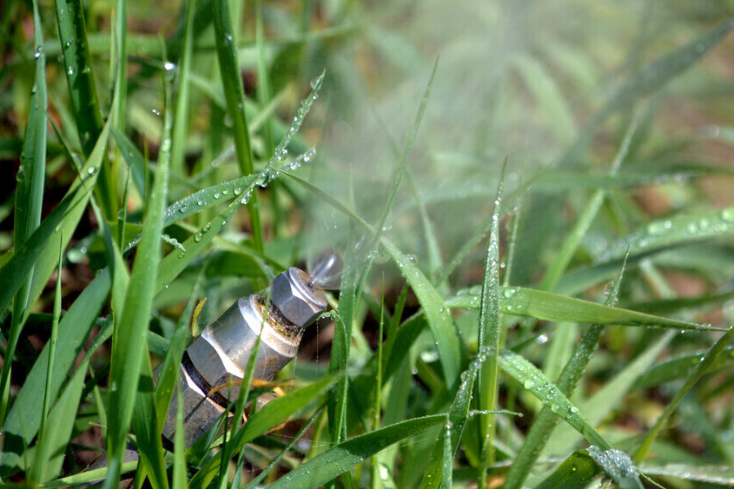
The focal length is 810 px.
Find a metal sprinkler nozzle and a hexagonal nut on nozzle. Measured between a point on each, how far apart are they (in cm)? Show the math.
Metal sprinkler nozzle: at (237, 347), depth ≈ 21.7 cm
Hexagonal nut on nozzle: at (297, 297), depth ≈ 21.7 cm
Gap across the image ≈ 2.1 cm
Depth gap = 21.7 − 21.7 = 0.0 cm
Distance = √(gap across the image² + depth gap²) = √(2.1² + 0.0²) = 2.1 cm
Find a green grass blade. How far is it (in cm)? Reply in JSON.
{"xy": [136, 317], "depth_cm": 19.6}
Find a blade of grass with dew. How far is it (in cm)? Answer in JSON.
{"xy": [31, 166], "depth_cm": 23.5}
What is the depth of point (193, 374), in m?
0.224
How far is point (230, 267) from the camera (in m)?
0.279
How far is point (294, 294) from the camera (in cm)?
21.7
